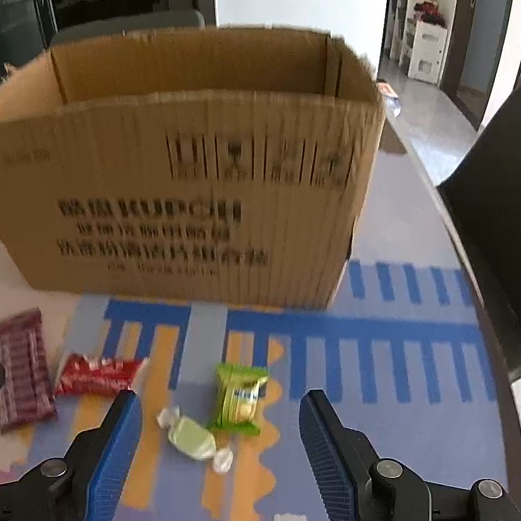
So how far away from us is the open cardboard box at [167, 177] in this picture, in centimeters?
I'd say 16.6 cm.
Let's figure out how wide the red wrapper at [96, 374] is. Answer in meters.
My estimate is 0.022 m.
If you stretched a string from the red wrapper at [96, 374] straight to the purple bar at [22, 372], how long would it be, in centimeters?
About 6.2 cm apart.
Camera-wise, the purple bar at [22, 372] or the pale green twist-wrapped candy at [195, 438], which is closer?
Going with the pale green twist-wrapped candy.
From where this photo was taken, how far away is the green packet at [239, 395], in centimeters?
About 19.9 cm.
